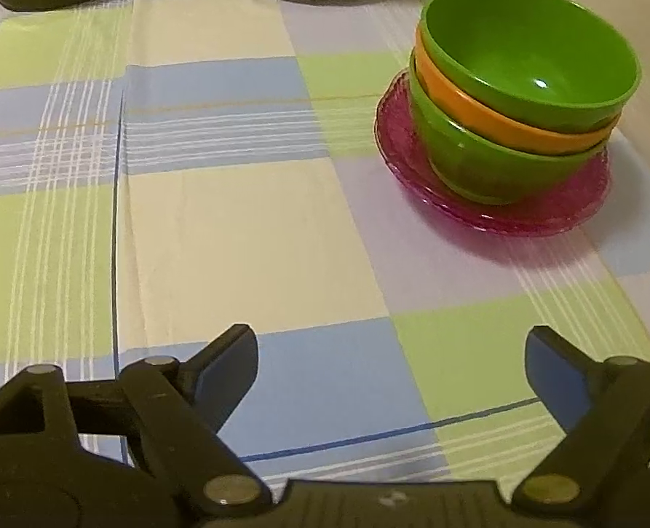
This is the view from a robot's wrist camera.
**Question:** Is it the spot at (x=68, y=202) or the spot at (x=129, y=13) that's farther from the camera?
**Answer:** the spot at (x=129, y=13)

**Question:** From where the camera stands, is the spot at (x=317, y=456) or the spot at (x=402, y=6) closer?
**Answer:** the spot at (x=317, y=456)

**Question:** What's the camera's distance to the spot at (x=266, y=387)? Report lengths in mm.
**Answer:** approx. 311 millimetres

